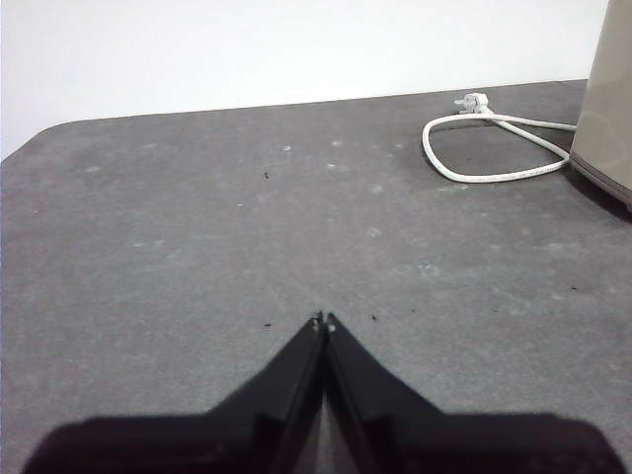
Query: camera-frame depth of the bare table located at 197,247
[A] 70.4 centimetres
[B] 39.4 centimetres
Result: [B]
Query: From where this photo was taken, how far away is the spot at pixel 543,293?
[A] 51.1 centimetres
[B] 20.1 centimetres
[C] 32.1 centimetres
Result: [C]
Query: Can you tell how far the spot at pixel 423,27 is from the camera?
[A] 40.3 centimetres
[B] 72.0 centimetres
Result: [B]
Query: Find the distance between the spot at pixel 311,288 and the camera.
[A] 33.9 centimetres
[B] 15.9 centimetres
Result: [A]
